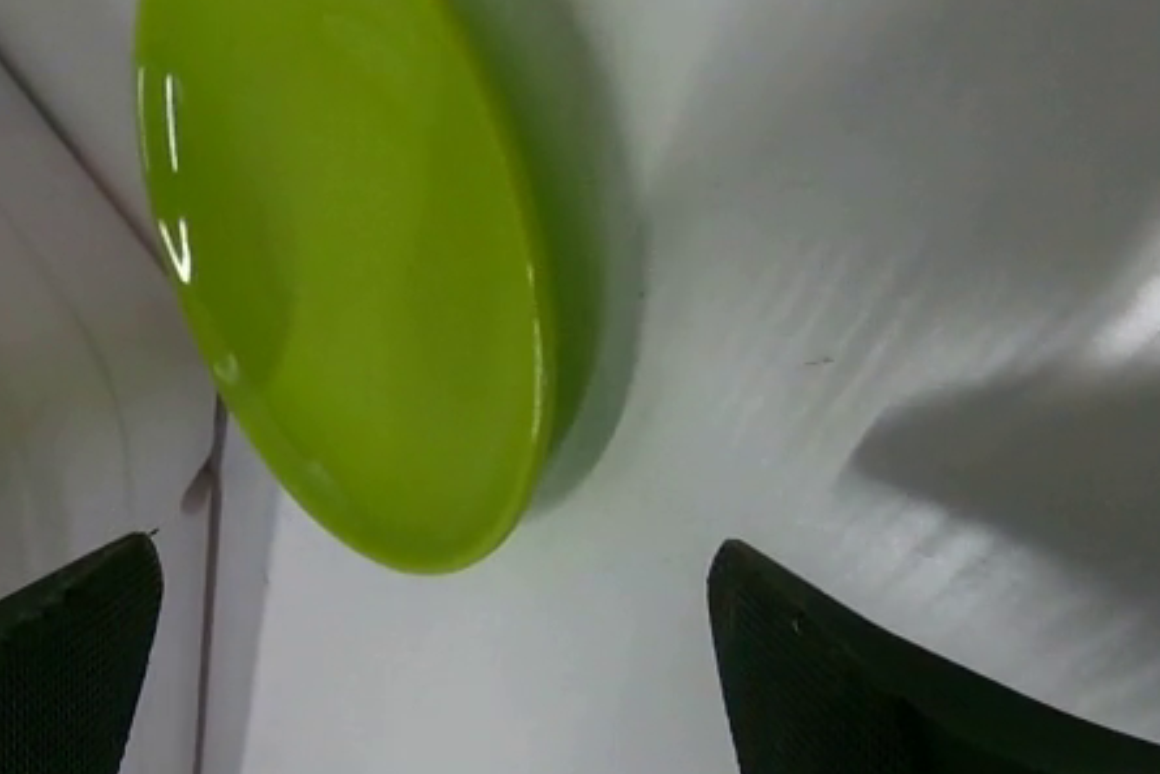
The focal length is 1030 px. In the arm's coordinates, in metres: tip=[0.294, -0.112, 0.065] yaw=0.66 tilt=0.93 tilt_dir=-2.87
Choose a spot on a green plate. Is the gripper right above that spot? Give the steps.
Green plate: at (345, 246)
Going straight down, the gripper lands at: (673, 430)
Offset right in the image ≈ -0.090 m
Offset up in the image ≈ 0.008 m
Image right, in the arm's axes = (cos(yaw), sin(yaw)) = (cos(0.66), sin(0.66)) = (0.790, 0.613)
Image up, in the arm's axes = (-sin(yaw), cos(yaw)) = (-0.613, 0.790)
Move = offset right · image right + offset up · image up = -0.090 · (0.790, 0.613) + 0.008 · (-0.613, 0.790) = (-0.076, -0.049) m
Goal = tip + move = (0.294, -0.112) + (-0.076, -0.049) = (0.218, -0.161) m
Length of the move = √((-0.076)² + (-0.049)²) = 0.090 m
Lined up (within 0.02 m)? 0.090 ≥ 0.02, so no
